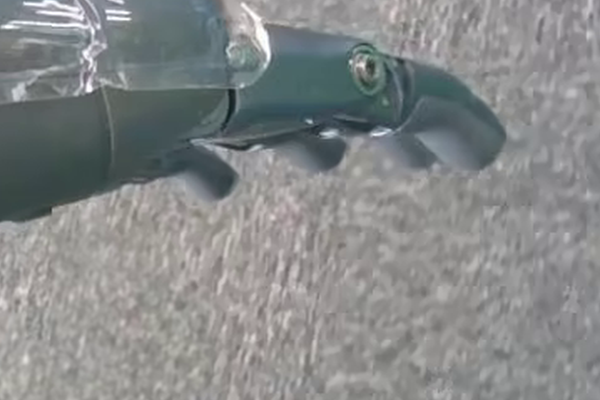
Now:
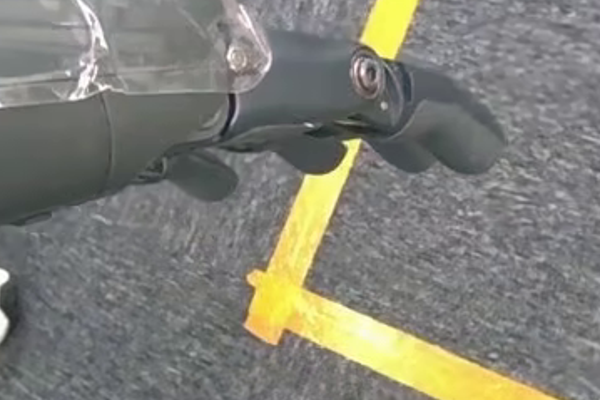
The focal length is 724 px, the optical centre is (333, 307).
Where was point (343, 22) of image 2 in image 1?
hidden
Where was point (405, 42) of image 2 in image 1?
hidden
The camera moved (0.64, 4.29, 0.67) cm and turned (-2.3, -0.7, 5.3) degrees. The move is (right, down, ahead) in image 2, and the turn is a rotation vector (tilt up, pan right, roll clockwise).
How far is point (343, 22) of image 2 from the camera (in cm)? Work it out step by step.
Match in image 1: hidden, so can't triangulate
Depth ≈ 64.5 cm
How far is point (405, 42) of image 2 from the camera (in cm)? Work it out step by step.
Match in image 1: hidden, so can't triangulate
Depth ≈ 62.1 cm
